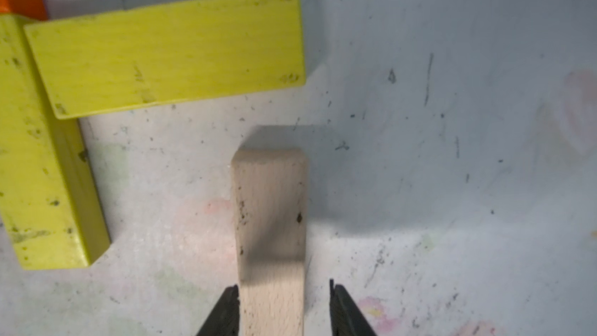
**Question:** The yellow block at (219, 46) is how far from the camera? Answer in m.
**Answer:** 0.082m from the camera.

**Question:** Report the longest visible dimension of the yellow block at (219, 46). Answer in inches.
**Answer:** I'd put the yellow block at (219, 46) at 3.5in.

